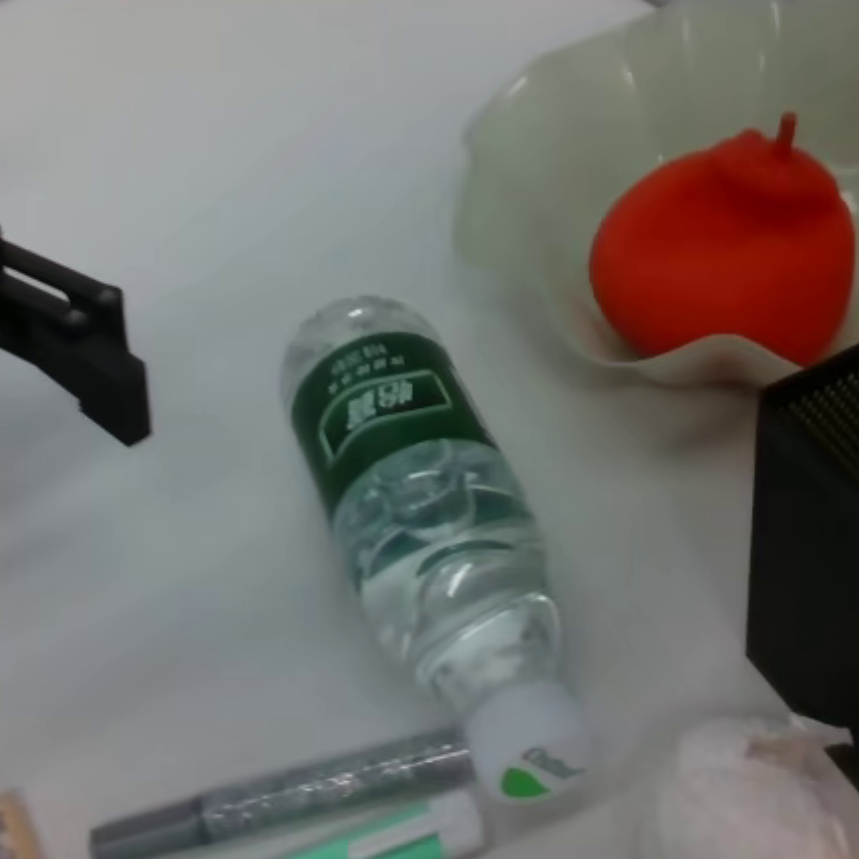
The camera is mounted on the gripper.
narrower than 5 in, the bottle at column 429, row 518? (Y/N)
Y.
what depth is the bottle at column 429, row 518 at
Its depth is about 13.6 in.
